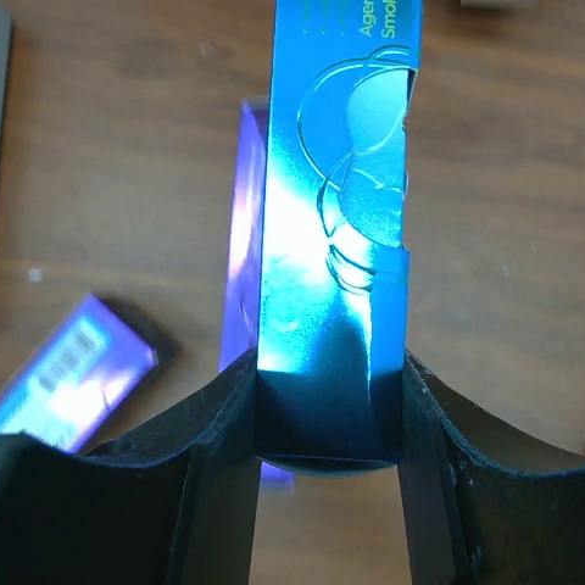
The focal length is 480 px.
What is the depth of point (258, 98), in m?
0.287
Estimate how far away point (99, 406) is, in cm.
23.6
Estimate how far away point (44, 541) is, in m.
0.041
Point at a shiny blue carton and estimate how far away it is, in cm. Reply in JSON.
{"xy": [333, 299], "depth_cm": 12.2}
